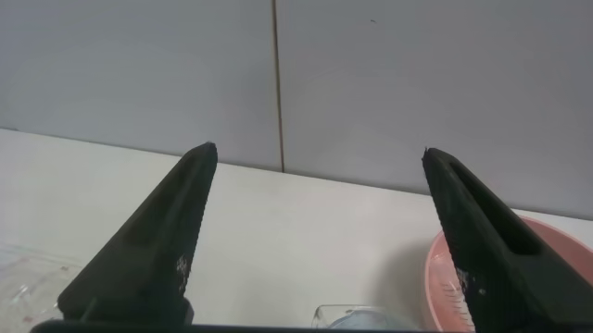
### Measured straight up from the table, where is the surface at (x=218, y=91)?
~11.3 centimeters

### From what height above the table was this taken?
~29.8 centimeters

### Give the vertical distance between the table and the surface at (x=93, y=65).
~12.9 centimeters

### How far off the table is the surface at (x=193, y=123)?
~6.2 centimeters

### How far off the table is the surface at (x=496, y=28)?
~19.7 centimeters

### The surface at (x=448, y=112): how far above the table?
~11.9 centimeters

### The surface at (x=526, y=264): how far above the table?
~22.6 centimeters

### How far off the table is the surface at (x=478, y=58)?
~17.3 centimeters

